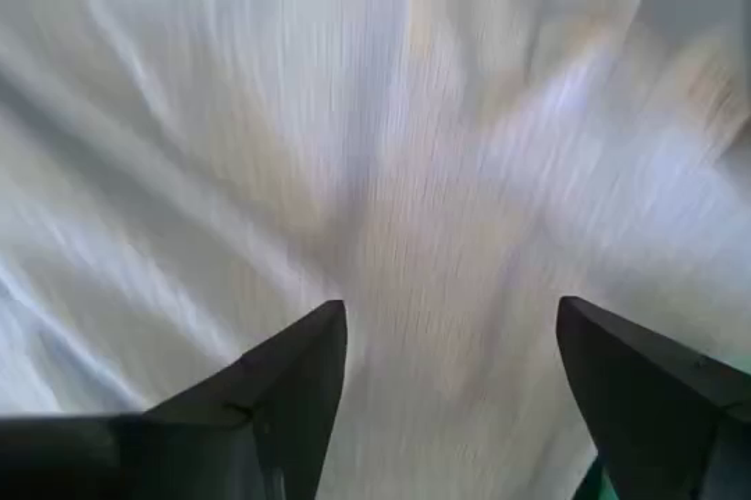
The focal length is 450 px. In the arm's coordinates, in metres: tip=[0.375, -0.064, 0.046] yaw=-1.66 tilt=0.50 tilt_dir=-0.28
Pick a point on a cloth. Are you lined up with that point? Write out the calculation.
Cloth: pixel (434, 160)
Going straight down, the gripper lands at: (424, 323)
Offset right in the image ≈ 0.003 m
Offset up in the image ≈ 0.057 m
Image right, in the arm's axes = (cos(yaw), sin(yaw)) = (cos(-1.66), sin(-1.66)) = (-0.089, -0.996)
Image up, in the arm's axes = (-sin(yaw), cos(yaw)) = (0.996, -0.089)
Move = offset right · image right + offset up · image up = 0.003 · (-0.089, -0.996) + 0.057 · (0.996, -0.089) = (0.057, -0.008) m
New position = tip + move = (0.375, -0.064) + (0.057, -0.008) = (0.432, -0.072) m
Length of the move = √(0.057² + (-0.008)²) = 0.058 m
Lined up (within 0.02 m)? 0.058 ≥ 0.02, so no
